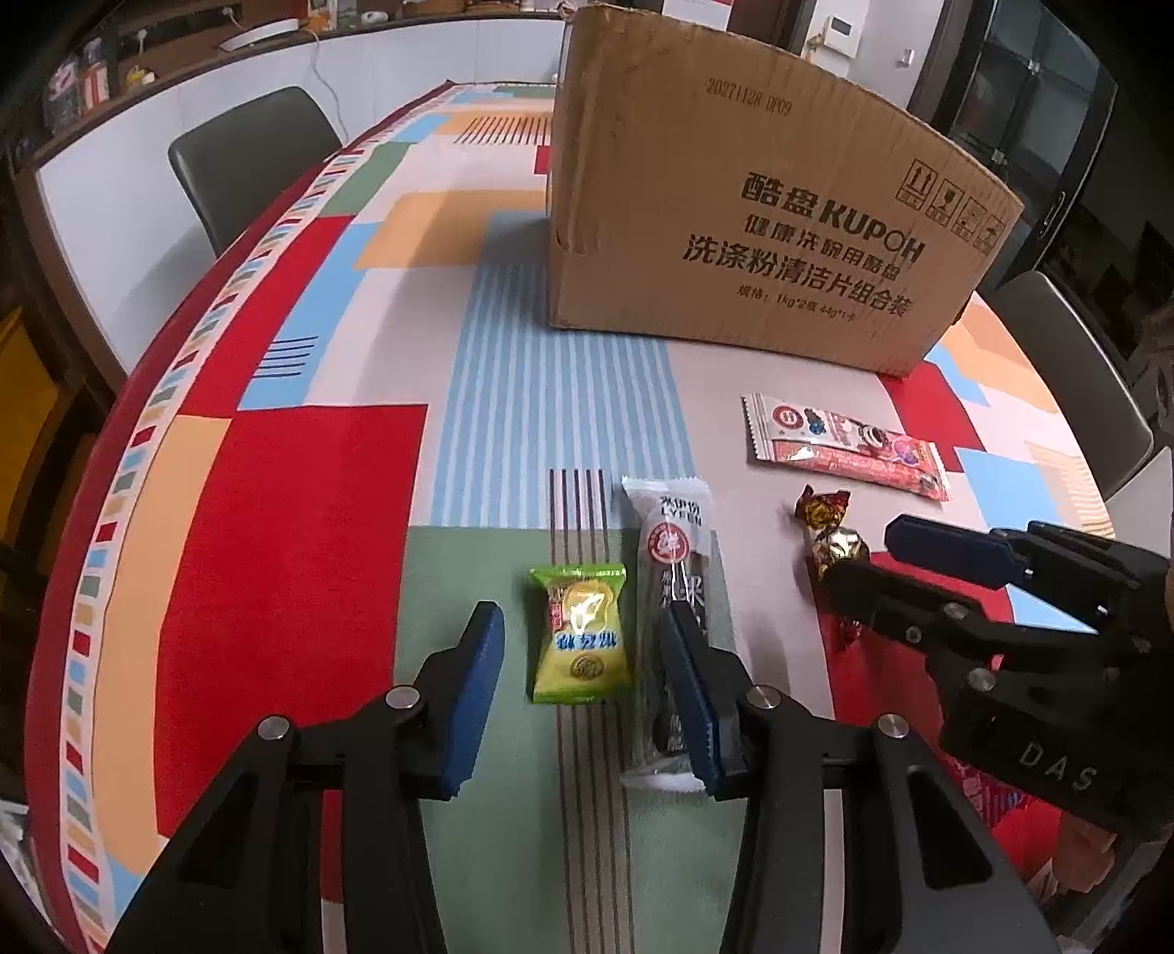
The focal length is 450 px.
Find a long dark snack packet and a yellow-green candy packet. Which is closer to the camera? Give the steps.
Long dark snack packet: pixel (674, 511), depth ≈ 14.4 cm
Yellow-green candy packet: pixel (580, 660), depth ≈ 12.2 cm
Comparison: 12.2 < 14.4
Answer: yellow-green candy packet
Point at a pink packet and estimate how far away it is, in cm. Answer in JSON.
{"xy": [797, 435], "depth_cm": 18.0}
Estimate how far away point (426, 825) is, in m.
0.100
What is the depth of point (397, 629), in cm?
12.9
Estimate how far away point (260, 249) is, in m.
0.231
